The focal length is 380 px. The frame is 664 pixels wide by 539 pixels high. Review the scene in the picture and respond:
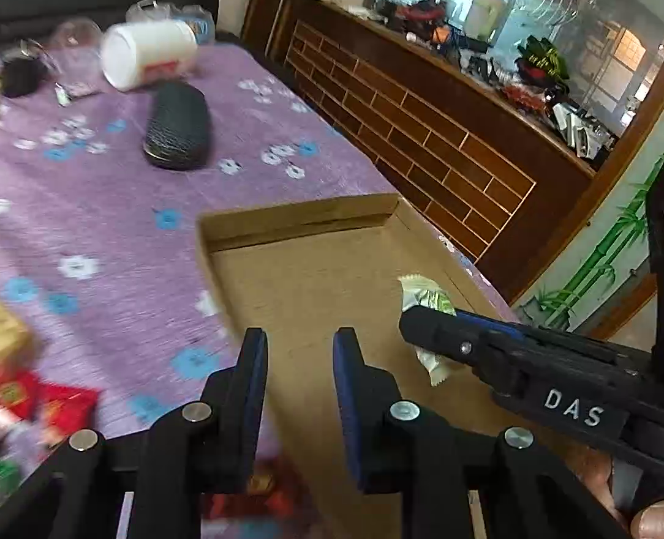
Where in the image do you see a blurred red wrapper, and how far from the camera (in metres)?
(269, 492), 0.185 metres

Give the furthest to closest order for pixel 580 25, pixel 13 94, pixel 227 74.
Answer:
pixel 580 25, pixel 227 74, pixel 13 94

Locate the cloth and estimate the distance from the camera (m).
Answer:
(70, 195), 0.259 m

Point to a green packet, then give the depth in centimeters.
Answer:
[425, 300], 18.3 centimeters

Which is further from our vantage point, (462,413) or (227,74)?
(227,74)

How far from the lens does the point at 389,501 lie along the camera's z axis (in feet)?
0.665

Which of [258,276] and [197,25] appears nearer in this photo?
[258,276]

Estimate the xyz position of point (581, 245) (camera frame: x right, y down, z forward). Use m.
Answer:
(0.675, -0.052, 0.857)

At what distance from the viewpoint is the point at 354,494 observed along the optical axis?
20.0 centimetres

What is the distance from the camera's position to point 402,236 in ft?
1.217

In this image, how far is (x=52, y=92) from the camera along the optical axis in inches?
13.37

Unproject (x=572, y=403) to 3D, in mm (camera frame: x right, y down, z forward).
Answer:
(72, 41, 91)

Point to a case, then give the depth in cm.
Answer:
(176,126), 32.2 cm

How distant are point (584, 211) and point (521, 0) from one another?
1.959 feet

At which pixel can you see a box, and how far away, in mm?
(302,220), 316 mm

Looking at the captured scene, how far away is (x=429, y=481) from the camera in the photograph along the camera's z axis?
0.060 meters

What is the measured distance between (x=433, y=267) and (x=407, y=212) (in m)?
0.060

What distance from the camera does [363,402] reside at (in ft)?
0.285

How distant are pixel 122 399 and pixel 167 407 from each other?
2.8 cm

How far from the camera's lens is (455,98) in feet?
2.709

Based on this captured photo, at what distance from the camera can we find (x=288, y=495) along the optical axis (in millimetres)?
188

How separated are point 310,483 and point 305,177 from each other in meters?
0.295
